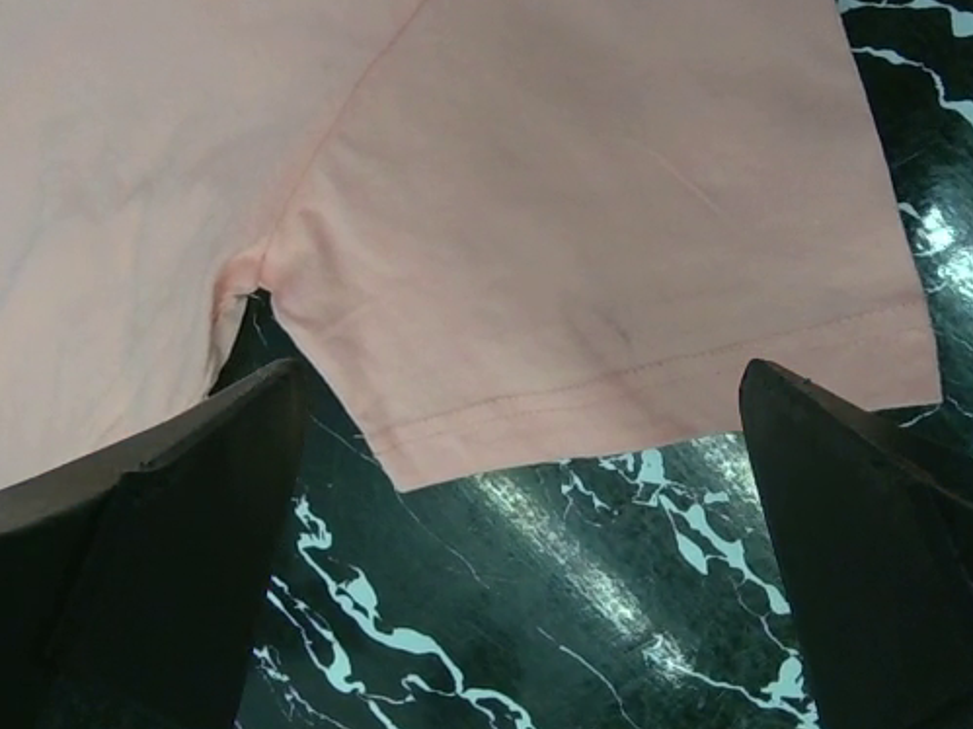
**Question:** you're the gripper. is the cloth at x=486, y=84 less than 20 centimetres from your fingertips?
**Answer:** yes

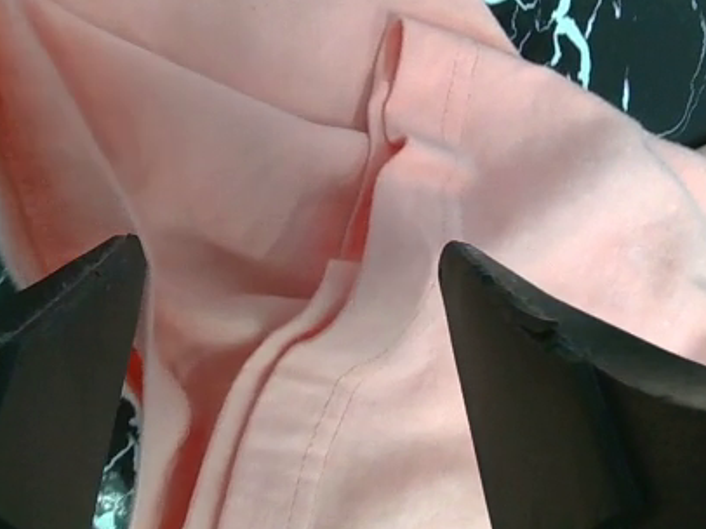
**Question:** you're the gripper. is the cloth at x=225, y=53 less than 10 centimetres from your fingertips?
**Answer:** yes

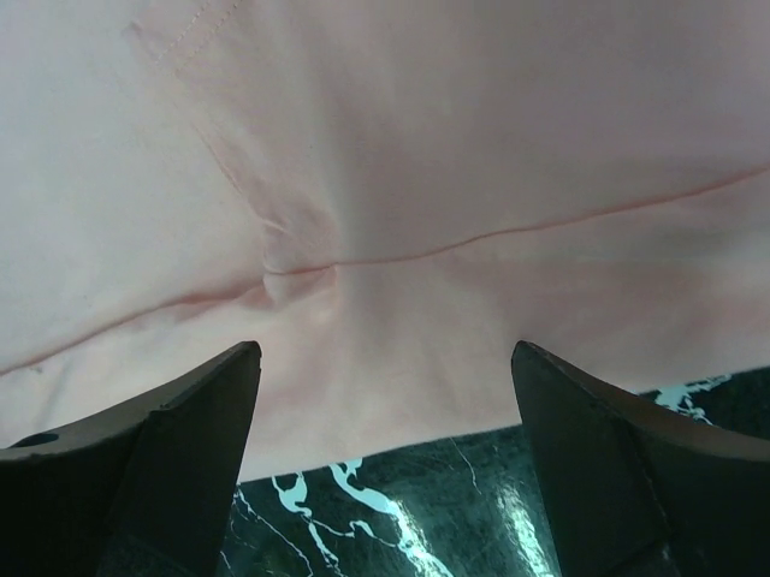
**Question:** you're the gripper. is the cloth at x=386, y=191 less than 7 centimetres from your fingertips?
**Answer:** yes

